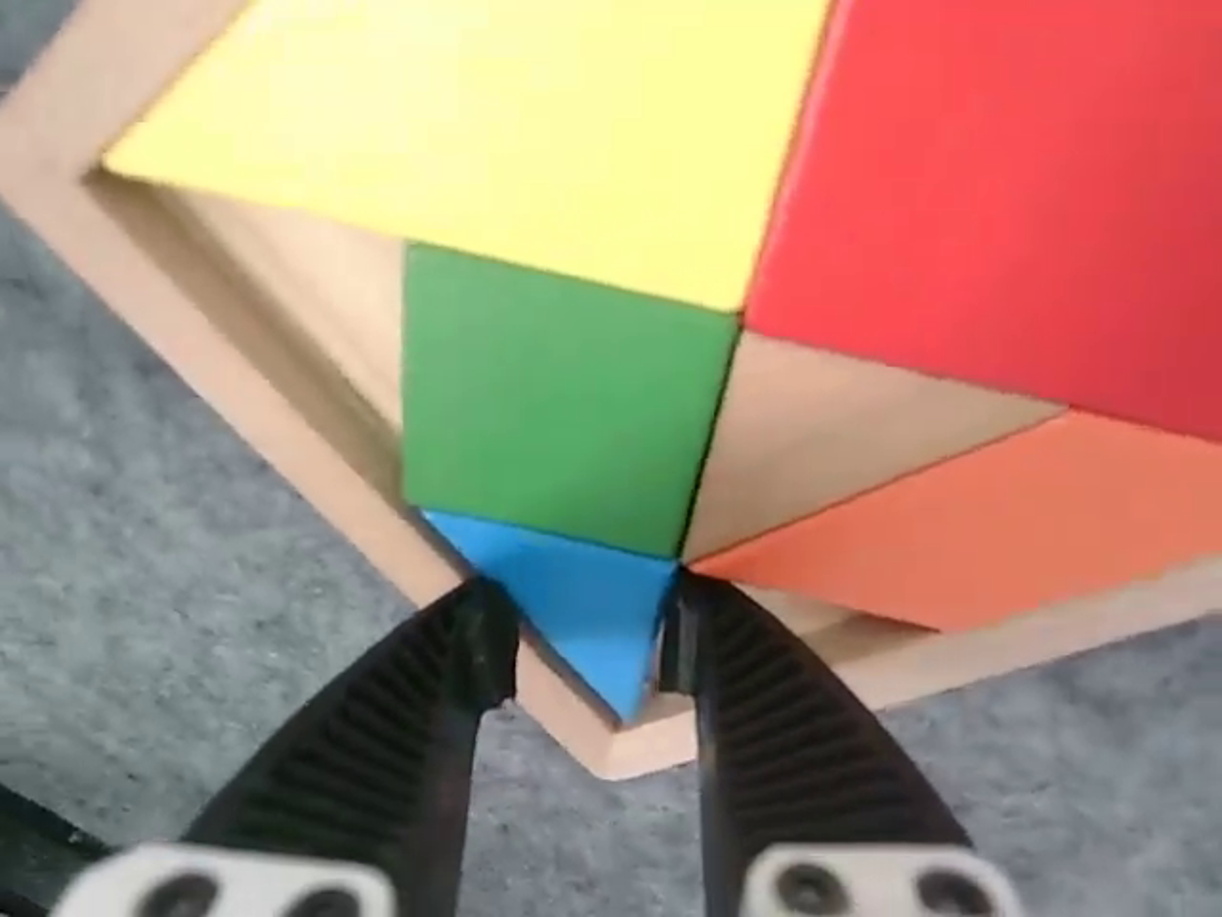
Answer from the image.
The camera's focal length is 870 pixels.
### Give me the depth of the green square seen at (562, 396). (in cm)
It's roughly 11.3 cm from the lens.

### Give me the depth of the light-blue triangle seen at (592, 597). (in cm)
It's roughly 13.6 cm from the lens.

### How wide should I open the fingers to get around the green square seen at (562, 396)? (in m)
Probably around 0.041 m.

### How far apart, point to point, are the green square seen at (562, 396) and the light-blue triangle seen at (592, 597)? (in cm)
My estimate is 3.8 cm.

